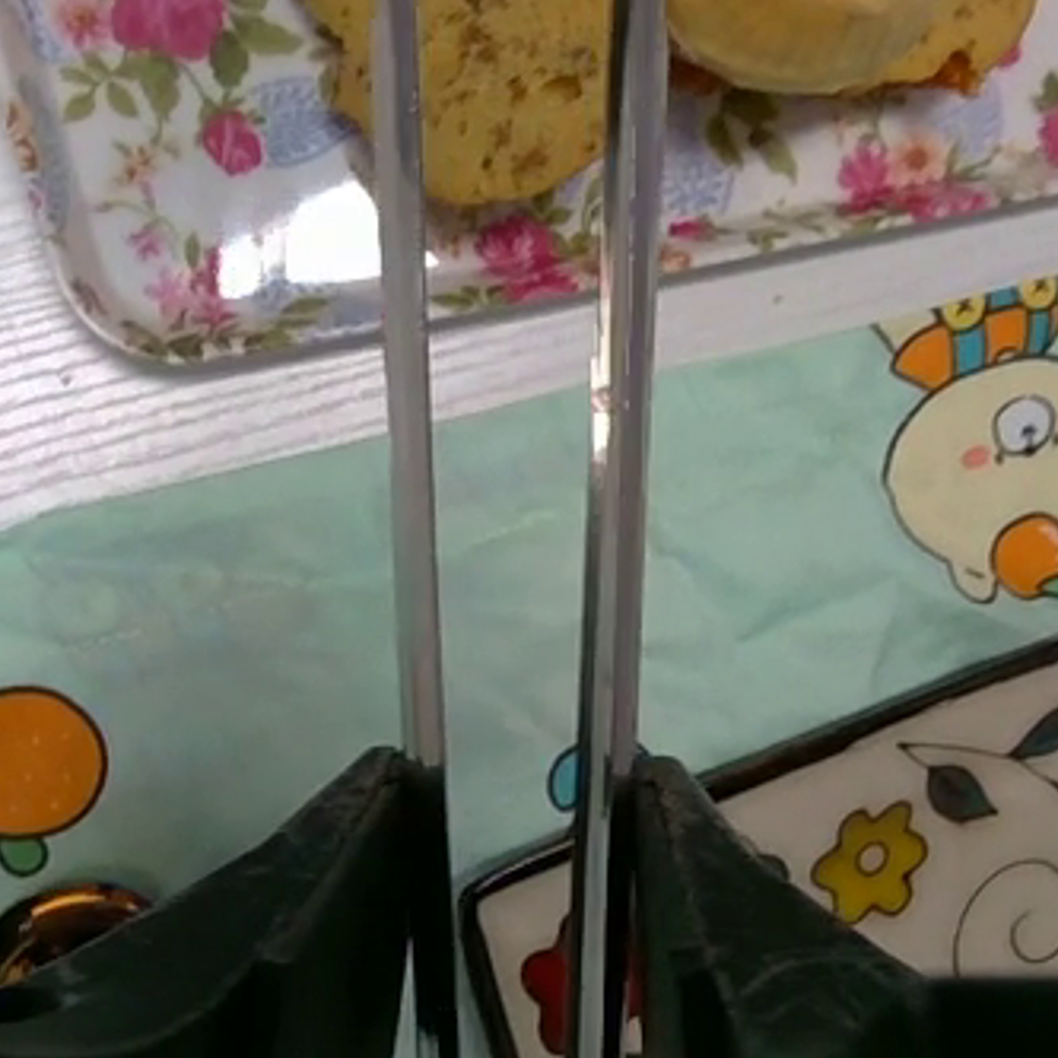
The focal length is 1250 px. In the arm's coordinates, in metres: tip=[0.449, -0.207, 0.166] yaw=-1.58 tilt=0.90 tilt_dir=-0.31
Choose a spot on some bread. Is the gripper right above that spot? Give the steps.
Bread: at (481, 11)
Where the gripper would land: (321, 691)
Gap right in the picture ≈ 0.026 m
Gap up in the picture ≈ 0.140 m
Picture right, in the arm's axes = (cos(yaw), sin(yaw)) = (cos(-1.58), sin(-1.58)) = (-0.009, -1.000)
Picture up, in the arm's axes = (-sin(yaw), cos(yaw)) = (1.000, -0.009)
Move = gap right × picture right + gap up × picture up = 0.026 × (-0.009, -1.000) + 0.140 × (1.000, -0.009) = (0.140, -0.027) m
Goal = tip + move = (0.449, -0.207) + (0.140, -0.027) = (0.589, -0.234) m
Length of the move = √(0.140² + (-0.027)²) = 0.143 m
Lined up (within 0.02 m)? 0.143 ≥ 0.02, so no
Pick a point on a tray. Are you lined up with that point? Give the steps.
Tray: at (115, 249)
Where the gripper would land: (321, 691)
Gap right in the picture ≈ -0.044 m
Gap up in the picture ≈ 0.096 m
Picture right, in the arm's axes = (cos(yaw), sin(yaw)) = (cos(-1.58), sin(-1.58)) = (-0.009, -1.000)
Picture up, in the arm's axes = (-sin(yaw), cos(yaw)) = (1.000, -0.009)
Move = gap right × picture right + gap up × picture up = -0.044 × (-0.009, -1.000) + 0.096 × (1.000, -0.009) = (0.096, 0.043) m
Goal = tip + move = (0.449, -0.207) + (0.096, 0.043) = (0.545, -0.164) m
Length of the move = √(0.096² + 0.043²) = 0.105 m
Lined up (within 0.02 m)? 0.105 ≥ 0.02, so no
